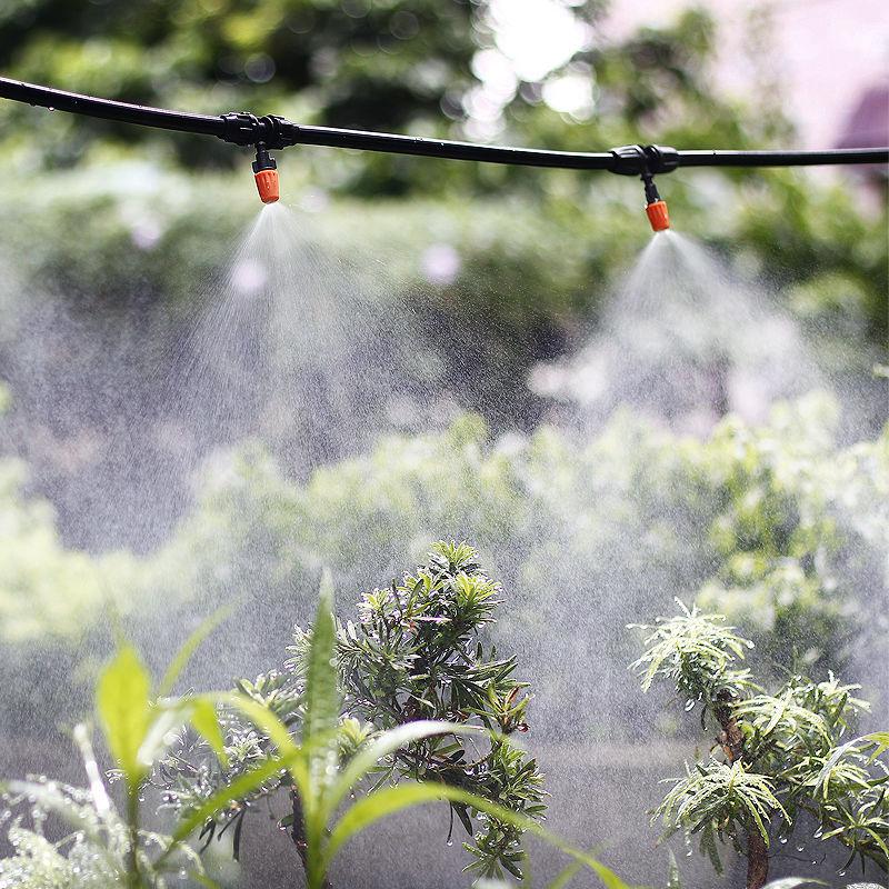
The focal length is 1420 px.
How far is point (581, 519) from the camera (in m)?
0.89
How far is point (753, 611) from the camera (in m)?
0.88
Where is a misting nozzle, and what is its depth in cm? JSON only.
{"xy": [266, 175], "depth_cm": 78.7}
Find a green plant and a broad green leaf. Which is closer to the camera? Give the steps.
Green plant: pixel (398, 696), depth ~ 79.9 cm
Broad green leaf: pixel (322, 676), depth ~ 64.5 cm
Compare the depths: 64.5 < 79.9
Answer: broad green leaf
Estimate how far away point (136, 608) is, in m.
0.84
